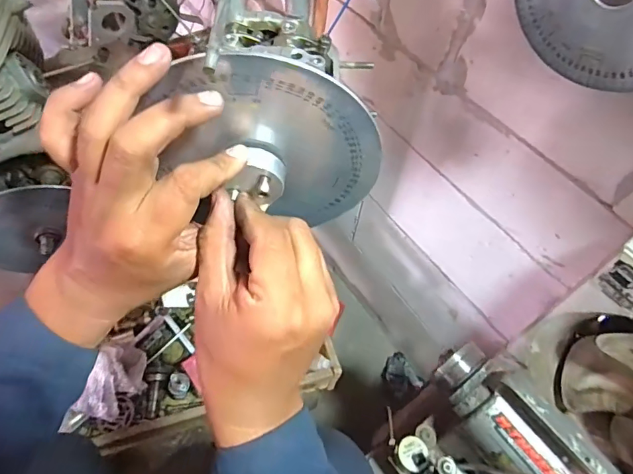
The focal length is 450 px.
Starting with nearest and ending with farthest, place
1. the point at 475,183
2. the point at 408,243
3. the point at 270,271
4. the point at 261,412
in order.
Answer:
the point at 270,271 → the point at 261,412 → the point at 475,183 → the point at 408,243

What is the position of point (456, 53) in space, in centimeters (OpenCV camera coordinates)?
(18.7, -24.8, 58.5)

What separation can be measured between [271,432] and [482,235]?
1.902 feet

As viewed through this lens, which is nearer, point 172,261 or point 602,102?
point 172,261

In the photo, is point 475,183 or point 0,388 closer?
point 0,388

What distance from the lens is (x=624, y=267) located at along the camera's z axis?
48.7 centimetres

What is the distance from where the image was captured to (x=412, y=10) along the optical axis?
0.607 meters

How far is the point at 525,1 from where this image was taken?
379 mm

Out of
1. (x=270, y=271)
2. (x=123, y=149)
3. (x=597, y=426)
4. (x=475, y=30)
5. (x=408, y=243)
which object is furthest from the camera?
(x=408, y=243)

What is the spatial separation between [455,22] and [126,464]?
978 millimetres

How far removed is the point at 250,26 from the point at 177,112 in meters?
0.151

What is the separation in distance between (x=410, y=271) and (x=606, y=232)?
47.9 centimetres

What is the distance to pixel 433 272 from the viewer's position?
90.4cm

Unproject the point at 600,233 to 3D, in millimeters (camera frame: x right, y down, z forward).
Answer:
(333, -8, 545)

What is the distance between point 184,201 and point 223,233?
0.142ft

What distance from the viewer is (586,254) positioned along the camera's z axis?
1.896 ft

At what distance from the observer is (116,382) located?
77.9 cm

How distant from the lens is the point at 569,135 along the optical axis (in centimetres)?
51.5

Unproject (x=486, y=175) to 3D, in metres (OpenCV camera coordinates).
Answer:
(0.244, -0.092, 0.653)

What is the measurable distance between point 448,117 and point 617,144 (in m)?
0.236

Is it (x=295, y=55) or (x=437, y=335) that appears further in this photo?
(x=437, y=335)

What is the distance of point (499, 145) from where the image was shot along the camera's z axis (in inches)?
24.00

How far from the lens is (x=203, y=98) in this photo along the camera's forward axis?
8.73 inches
